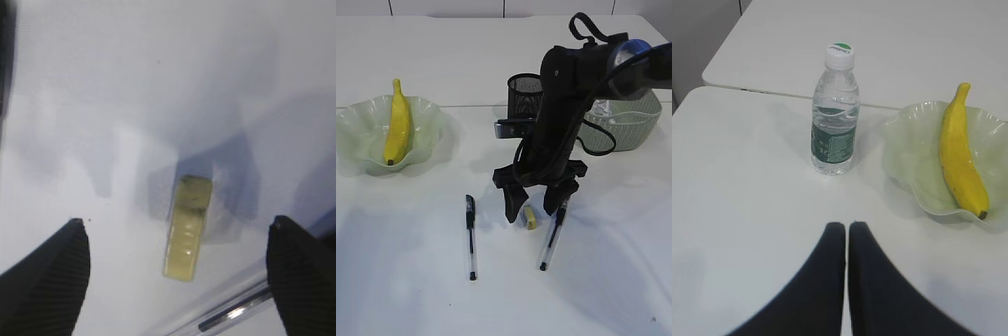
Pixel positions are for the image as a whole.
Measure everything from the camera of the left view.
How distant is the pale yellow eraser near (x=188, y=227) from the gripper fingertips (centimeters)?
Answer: 0.7 centimeters
